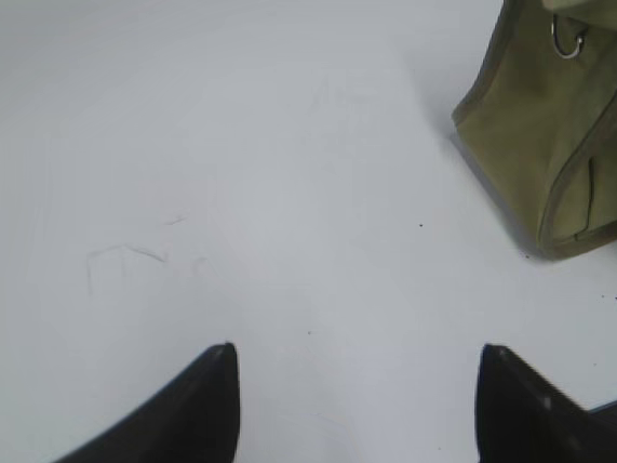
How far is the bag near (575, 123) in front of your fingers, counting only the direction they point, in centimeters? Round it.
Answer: Something like 24 cm.
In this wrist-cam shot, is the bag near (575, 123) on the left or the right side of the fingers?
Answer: That's right.
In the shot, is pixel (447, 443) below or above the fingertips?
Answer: Pixel (447, 443) appears below the fingertips in the shot.
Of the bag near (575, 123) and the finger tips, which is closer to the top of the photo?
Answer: The bag near (575, 123) is closer to the top edge than the finger tips.
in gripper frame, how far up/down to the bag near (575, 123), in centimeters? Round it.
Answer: It's 2 cm up in the gripper's frame.
